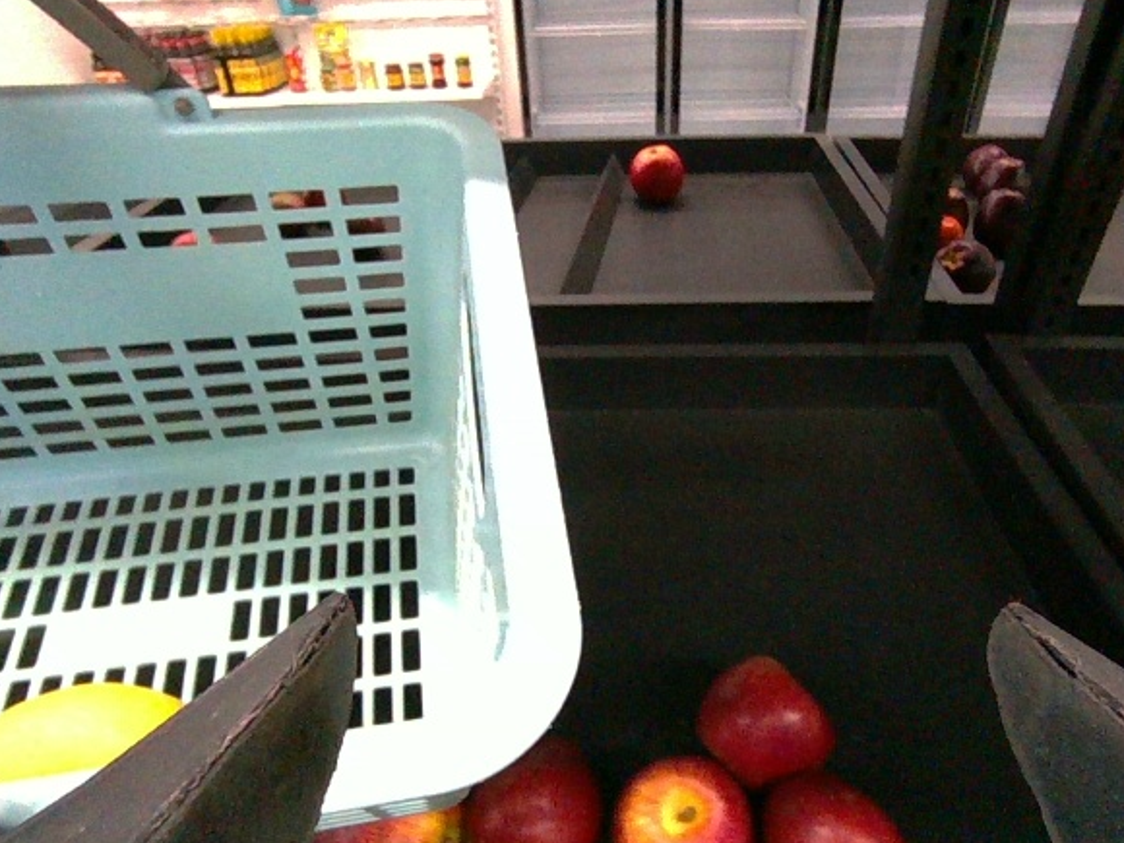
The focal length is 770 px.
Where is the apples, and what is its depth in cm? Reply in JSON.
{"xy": [764, 718], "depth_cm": 44.1}
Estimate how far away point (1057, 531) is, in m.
0.61
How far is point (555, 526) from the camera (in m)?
0.20
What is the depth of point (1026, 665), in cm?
9.1
